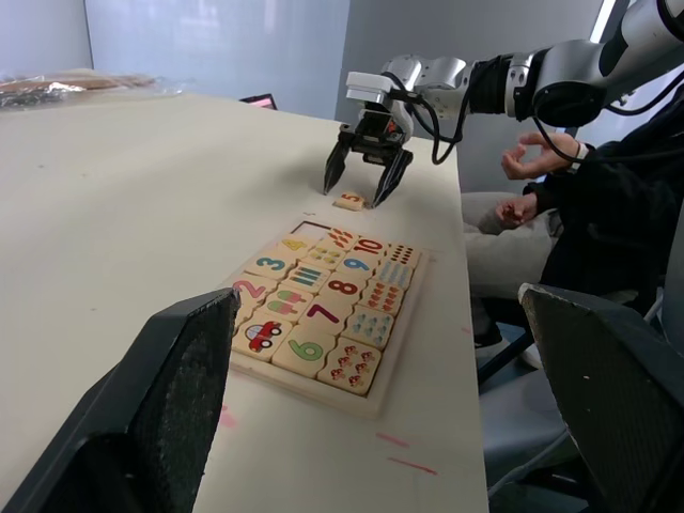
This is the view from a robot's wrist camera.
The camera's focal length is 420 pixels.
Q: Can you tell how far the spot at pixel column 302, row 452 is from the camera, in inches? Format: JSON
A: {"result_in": 7.5}
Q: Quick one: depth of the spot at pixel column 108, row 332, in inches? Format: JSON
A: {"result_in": 9.2}
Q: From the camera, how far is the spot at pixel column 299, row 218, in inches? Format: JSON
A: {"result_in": 16.1}
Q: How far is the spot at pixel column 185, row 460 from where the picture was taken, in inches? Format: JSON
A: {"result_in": 2.8}
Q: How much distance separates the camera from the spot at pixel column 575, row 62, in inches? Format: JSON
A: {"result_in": 15.5}
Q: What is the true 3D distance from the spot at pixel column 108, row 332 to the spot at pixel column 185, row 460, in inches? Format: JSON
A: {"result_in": 7.7}
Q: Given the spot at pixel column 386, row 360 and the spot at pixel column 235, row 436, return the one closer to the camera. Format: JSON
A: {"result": "spot at pixel column 235, row 436"}
